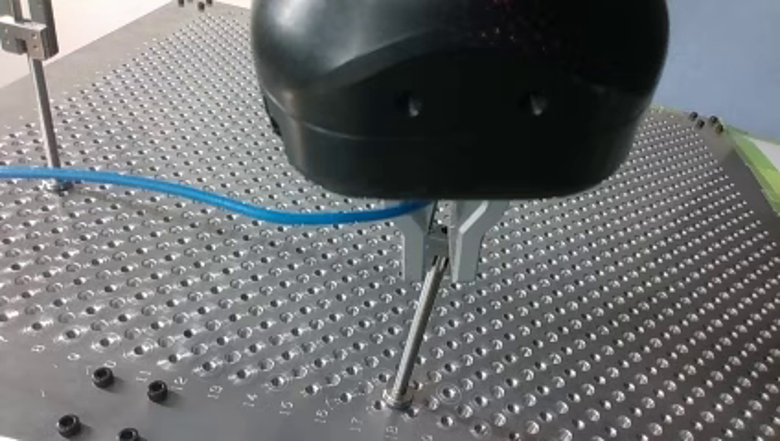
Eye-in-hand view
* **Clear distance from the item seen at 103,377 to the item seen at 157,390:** 0.020 m
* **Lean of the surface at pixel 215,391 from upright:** 90 deg
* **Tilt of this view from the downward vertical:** 55 deg
